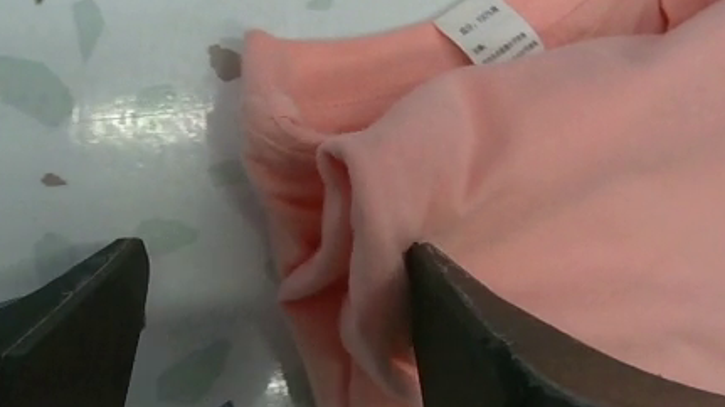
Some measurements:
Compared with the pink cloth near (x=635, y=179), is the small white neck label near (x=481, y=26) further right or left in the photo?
Left.

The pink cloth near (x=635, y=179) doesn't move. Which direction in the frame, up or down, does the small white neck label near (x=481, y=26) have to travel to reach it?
Down.

